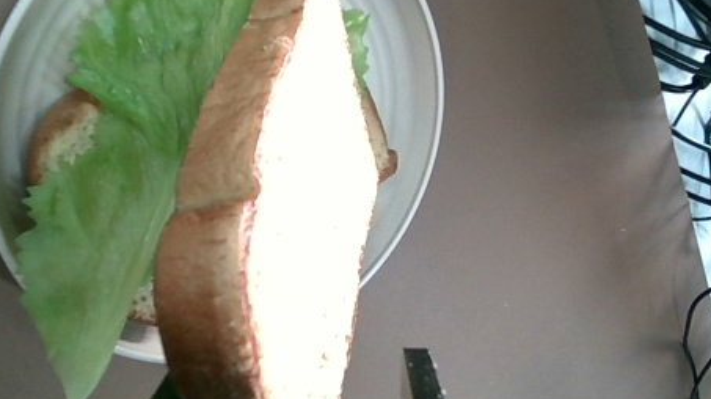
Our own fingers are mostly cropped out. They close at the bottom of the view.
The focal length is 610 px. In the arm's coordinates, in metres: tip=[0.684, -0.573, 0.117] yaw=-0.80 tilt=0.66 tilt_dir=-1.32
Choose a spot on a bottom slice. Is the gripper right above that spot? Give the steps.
Bottom slice: pixel (66, 137)
Where the gripper would land: (306, 379)
Gap right in the image ~ -0.033 m
Gap up in the image ~ 0.049 m
Image right, in the arm's axes = (cos(yaw), sin(yaw)) = (cos(-0.80), sin(-0.80)) = (0.697, -0.717)
Image up, in the arm's axes = (-sin(yaw), cos(yaw)) = (0.717, 0.697)
Move = gap right * image right + gap up * image up = -0.033 * (0.697, -0.717) + 0.049 * (0.717, 0.697) = (0.012, 0.058) m
Goal = tip + move = (0.684, -0.573) + (0.012, 0.058) = (0.696, -0.515) m
Distance to move = sqrt(0.012**2 + 0.058**2) = 0.059 m
Lined up (within 0.02 m)? 0.059 >= 0.02, so no
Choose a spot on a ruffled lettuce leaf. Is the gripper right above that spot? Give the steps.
Ruffled lettuce leaf: pixel (137, 161)
Where the gripper would land: (306, 379)
Gap right in the image ~ -0.017 m
Gap up in the image ~ 0.043 m
Image right, in the arm's axes = (cos(yaw), sin(yaw)) = (cos(-0.80), sin(-0.80)) = (0.697, -0.717)
Image up, in the arm's axes = (-sin(yaw), cos(yaw)) = (0.717, 0.697)
Move = gap right * image right + gap up * image up = -0.017 * (0.697, -0.717) + 0.043 * (0.717, 0.697) = (0.019, 0.042) m
Goal = tip + move = (0.684, -0.573) + (0.019, 0.042) = (0.703, -0.531) m
Distance to move = sqrt(0.019**2 + 0.042**2) = 0.046 m
Lined up (within 0.02 m)? 0.046 >= 0.02, so no
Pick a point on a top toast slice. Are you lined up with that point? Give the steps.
Top toast slice: pixel (284, 237)
Where the gripper would land: (306, 379)
Gap right in the image ~ -0.014 m
Gap up in the image ~ 0.060 m
Image right, in the arm's axes = (cos(yaw), sin(yaw)) = (cos(-0.80), sin(-0.80)) = (0.697, -0.717)
Image up, in the arm's axes = (-sin(yaw), cos(yaw)) = (0.717, 0.697)
Move = gap right * image right + gap up * image up = -0.014 * (0.697, -0.717) + 0.060 * (0.717, 0.697) = (0.033, 0.052) m
Goal = tip + move = (0.684, -0.573) + (0.033, 0.052) = (0.717, -0.521) m
Distance to move = sqrt(0.033**2 + 0.052**2) = 0.062 m
Lined up (within 0.02 m)? 0.062 >= 0.02, so no
